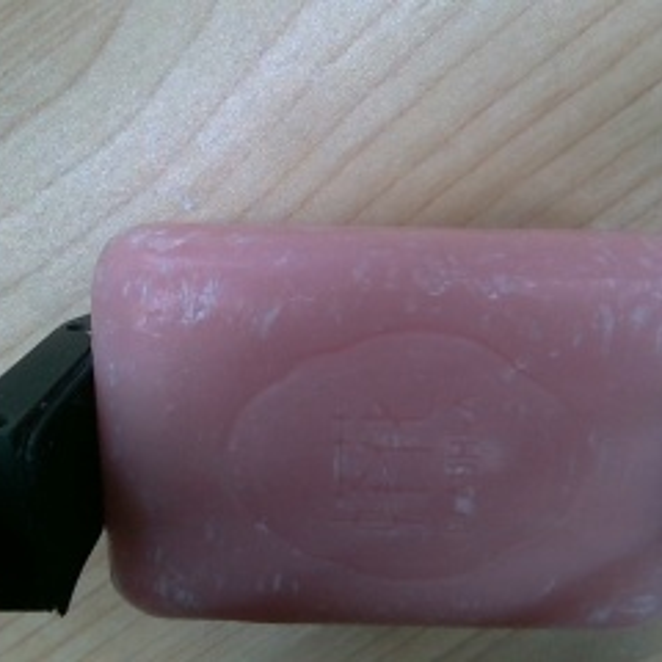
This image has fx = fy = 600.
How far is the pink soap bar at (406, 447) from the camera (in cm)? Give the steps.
True size ≈ 4.9 cm
Edge pixels: (404, 621), (409, 229)
Size in the image = √((409 - 404)² + (621 - 229)²) = 392 px
Depth = focal length × true size / size in the image = 600 × 4.9 / 392 = 7.5 cm
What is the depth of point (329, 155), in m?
0.093
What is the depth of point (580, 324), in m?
0.066
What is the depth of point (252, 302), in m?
0.066
